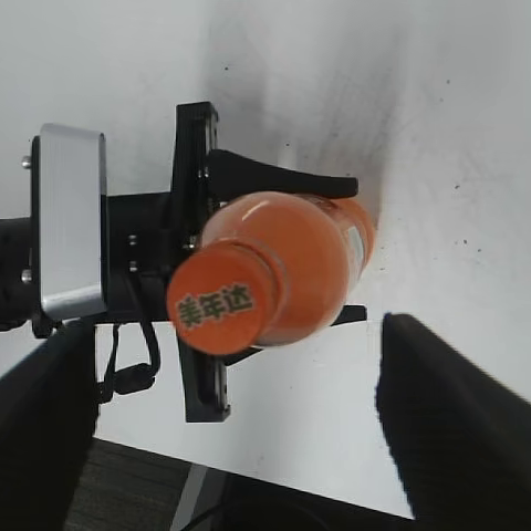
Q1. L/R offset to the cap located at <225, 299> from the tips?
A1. 3 millimeters to the left

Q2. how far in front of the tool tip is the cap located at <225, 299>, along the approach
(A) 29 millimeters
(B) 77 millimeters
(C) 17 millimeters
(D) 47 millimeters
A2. (A)

